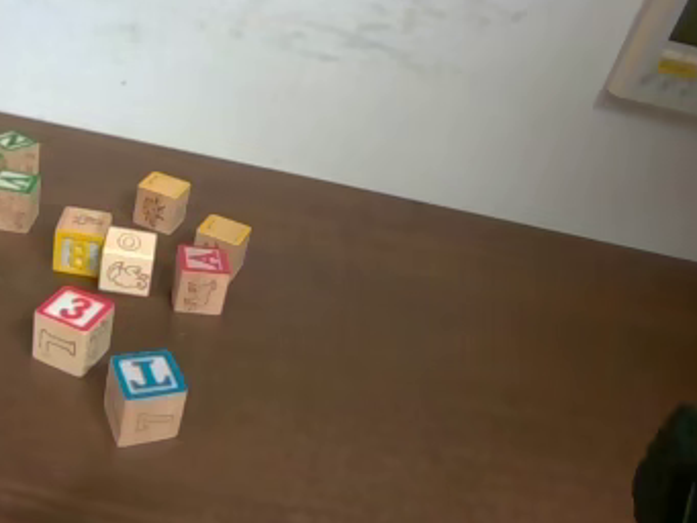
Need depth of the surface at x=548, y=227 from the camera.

0.692 m.

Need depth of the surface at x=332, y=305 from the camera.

0.455 m.

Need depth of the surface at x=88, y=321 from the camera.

0.318 m.

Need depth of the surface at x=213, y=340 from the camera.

0.386 m.

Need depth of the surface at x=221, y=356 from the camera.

0.376 m.

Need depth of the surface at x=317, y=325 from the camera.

0.431 m.

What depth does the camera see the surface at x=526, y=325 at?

0.514 m.

